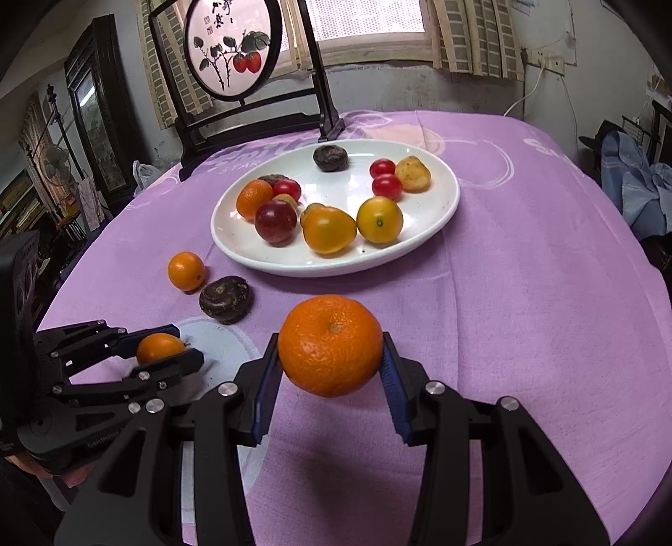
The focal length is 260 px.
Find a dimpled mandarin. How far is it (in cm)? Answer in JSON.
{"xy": [331, 345], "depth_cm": 9.4}
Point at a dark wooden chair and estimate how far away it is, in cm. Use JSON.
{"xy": [255, 129], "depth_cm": 45.6}
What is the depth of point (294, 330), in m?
0.101
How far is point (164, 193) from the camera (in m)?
0.427
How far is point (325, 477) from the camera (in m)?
0.106
